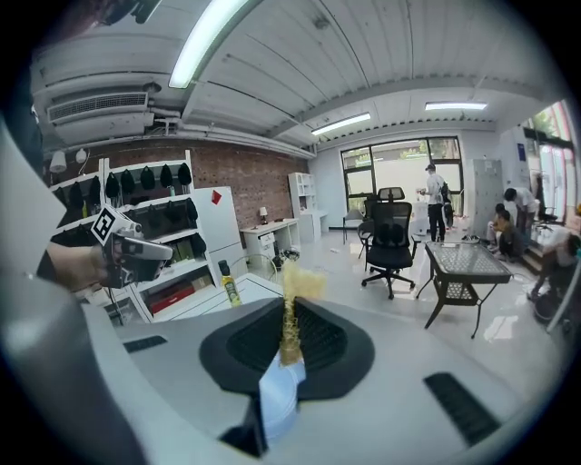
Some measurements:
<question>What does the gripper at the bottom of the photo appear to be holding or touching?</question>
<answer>A yellowish, brush-like object with a pale handle</answer>
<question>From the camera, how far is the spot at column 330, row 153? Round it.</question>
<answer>4.0 m</answer>
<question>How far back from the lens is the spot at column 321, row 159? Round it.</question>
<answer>4.2 m</answer>
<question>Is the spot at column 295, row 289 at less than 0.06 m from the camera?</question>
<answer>no</answer>
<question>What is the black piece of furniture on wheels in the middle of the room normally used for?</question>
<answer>It is an office chair, used for sitting at a desk.</answer>
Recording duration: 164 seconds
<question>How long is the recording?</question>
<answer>164 seconds</answer>
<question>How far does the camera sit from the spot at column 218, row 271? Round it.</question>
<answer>1.8 m</answer>
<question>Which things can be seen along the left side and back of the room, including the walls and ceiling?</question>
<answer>Shelves, dark hanging items, brick wall, air conditioner, ceiling lights, windows</answer>
